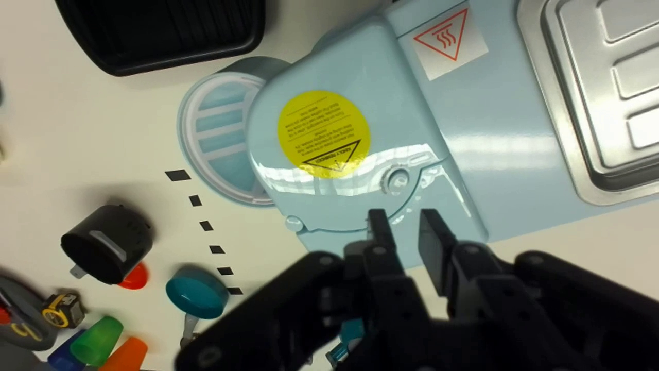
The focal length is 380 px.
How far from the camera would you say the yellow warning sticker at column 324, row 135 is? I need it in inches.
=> about 10.0 inches
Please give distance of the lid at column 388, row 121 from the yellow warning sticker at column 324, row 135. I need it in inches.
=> about 1.7 inches
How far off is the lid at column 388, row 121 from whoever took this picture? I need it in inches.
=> about 9.4 inches
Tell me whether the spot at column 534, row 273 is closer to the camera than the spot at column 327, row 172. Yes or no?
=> yes
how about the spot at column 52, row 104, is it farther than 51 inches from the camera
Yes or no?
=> no
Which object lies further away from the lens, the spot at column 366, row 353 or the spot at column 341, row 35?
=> the spot at column 341, row 35
